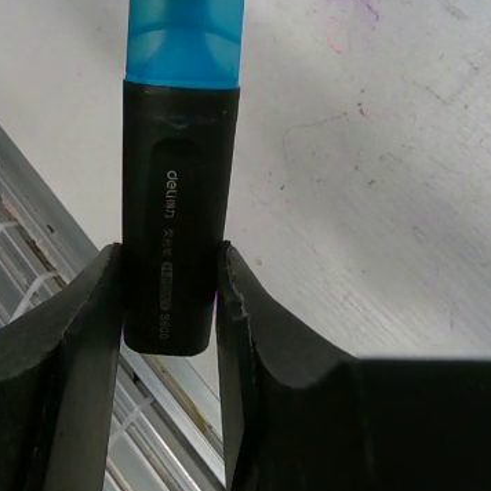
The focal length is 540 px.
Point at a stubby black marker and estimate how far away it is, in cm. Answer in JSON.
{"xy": [184, 36], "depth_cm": 11.8}
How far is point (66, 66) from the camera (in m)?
0.325
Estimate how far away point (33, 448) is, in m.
0.061
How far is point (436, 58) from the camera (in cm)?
22.6
